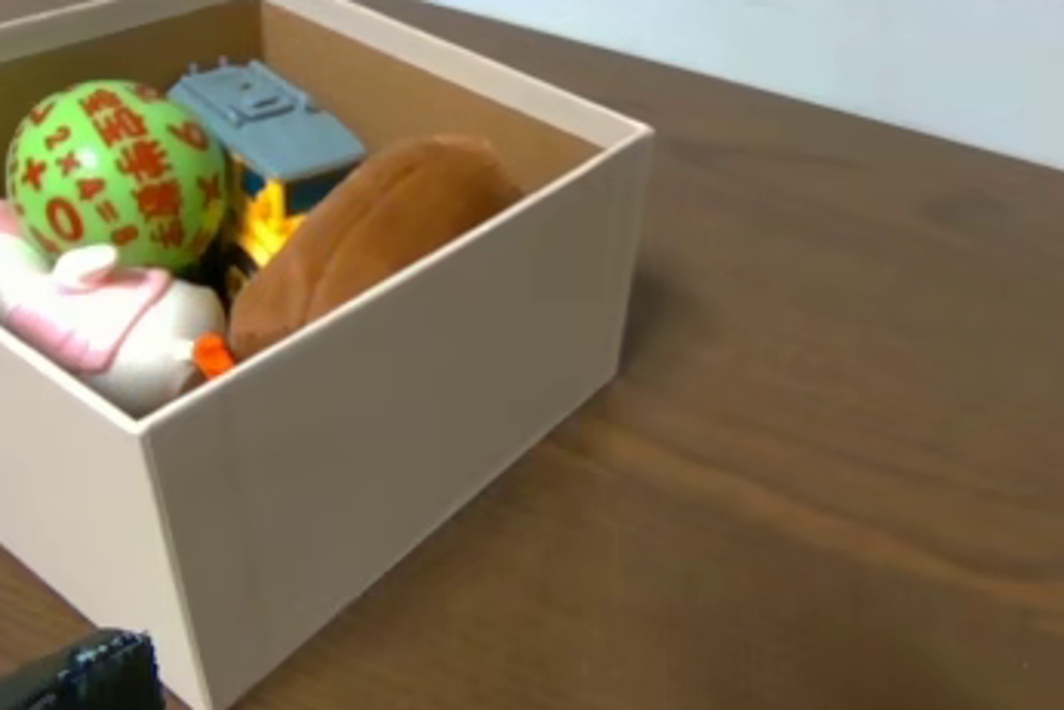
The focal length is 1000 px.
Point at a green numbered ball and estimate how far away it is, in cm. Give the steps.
Position in the image: (115, 158)
Endpoints: (109, 241), (128, 86)
Size in the image = √((128 - 109)² + (241 - 86)²) = 156 px
Actual size ≈ 4.9 cm
Distance from the camera = focal length · actual size / size in the image = 1000 · 4.9 / 156 = 31.4 cm
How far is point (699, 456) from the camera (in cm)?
34.8
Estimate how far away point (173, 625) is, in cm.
22.6
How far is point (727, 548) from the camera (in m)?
0.317
